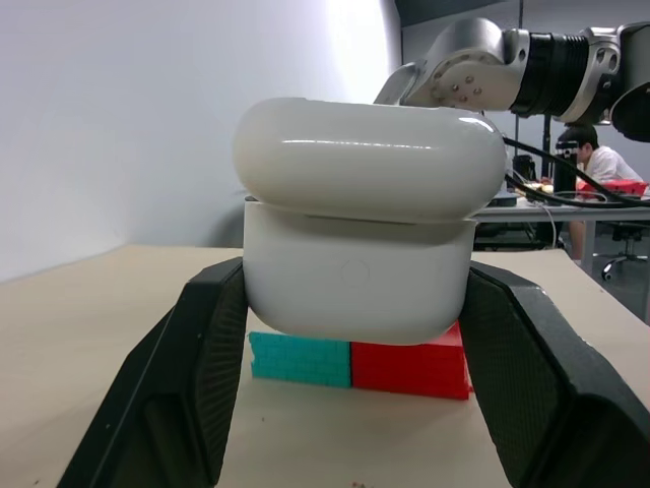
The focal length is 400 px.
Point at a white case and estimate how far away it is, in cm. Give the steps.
Location: (358, 245)
Opposite edges: (244, 266), (465, 285)
Apparent size = sqrt((465 - 244)^2 + (285 - 266)^2) = 222 px
True size: about 4.9 cm
Distance from the camera = focal length * true size / apparent size = 400 * 4.9 / 222 = 8.8 cm
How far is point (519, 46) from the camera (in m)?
0.26
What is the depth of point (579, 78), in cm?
26.6
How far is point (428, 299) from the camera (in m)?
0.08
